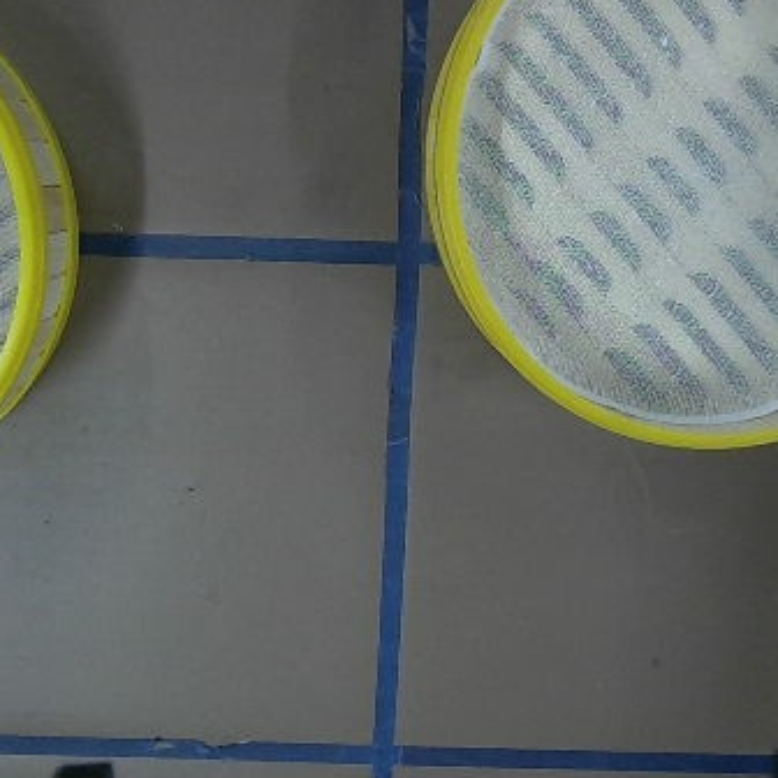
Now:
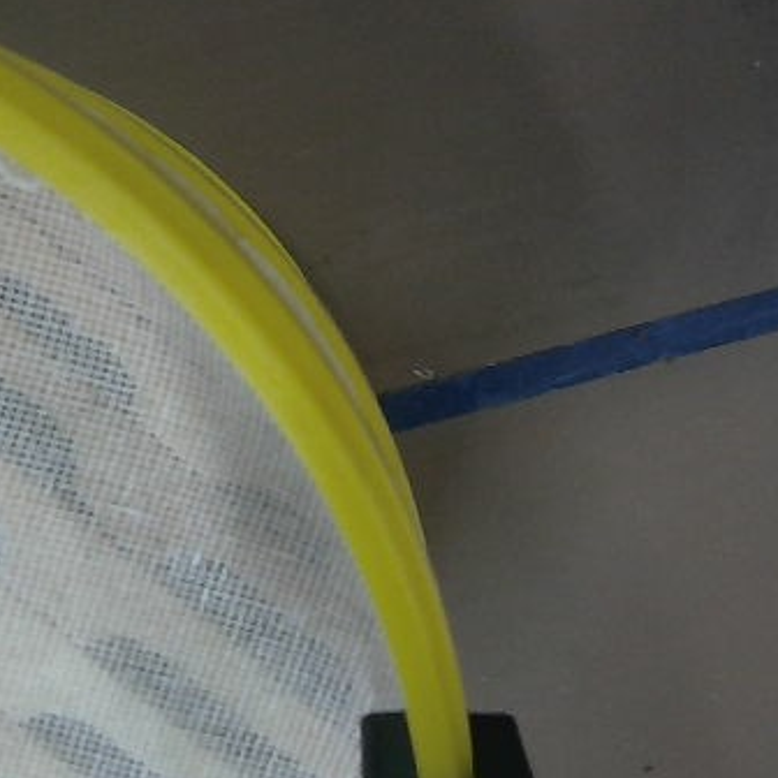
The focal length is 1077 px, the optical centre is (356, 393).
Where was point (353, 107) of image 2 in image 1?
[113, 78]
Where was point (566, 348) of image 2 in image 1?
[195, 237]
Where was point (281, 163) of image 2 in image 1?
[70, 95]
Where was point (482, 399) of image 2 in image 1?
[145, 251]
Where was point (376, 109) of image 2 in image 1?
[125, 83]
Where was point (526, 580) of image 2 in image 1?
[147, 358]
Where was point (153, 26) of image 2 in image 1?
[23, 9]
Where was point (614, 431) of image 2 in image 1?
[212, 290]
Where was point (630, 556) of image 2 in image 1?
[206, 363]
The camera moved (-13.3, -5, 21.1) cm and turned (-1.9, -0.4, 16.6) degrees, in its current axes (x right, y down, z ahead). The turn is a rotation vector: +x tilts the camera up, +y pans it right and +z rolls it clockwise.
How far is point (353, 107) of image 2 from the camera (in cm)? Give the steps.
Match in image 1: (113, 78)
Lens distortion: small
Corrected for the turn = (113, 78) rotated by (1.9, 0.4, -16.6) degrees = (33, 122)
Disparity in x = 33 - 353 = -320 px
Pixels from centre = 33 - 356 = -323 px
Depth = (focal length × move right - pixels from centre × move ahead) / disparity = (1077 × (-13.3) - (-323) × 21.1) / (-320) = (-14324.1 - (-6815.3)) / (-320) = -7508.8 / (-320) = 23.5 cm
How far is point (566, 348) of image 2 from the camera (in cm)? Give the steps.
Match in image 1: (195, 237)
Lens distortion: small
Corrected for the turn = (195, 237) rotated by (1.9, 0.4, -16.6) degrees = (159, 253)
Disparity in x = 159 - 566 = -407 px
Pixels from centre = 159 - 356 = -197 px
Depth = (focal length × move right - pixels from centre × move ahead) / disparity = (1077 × (-13.3) - (-197) × 21.1) / (-407) = (-14324.1 - (-4156.7)) / (-407) = -10167.4 / (-407) = 25.0 cm
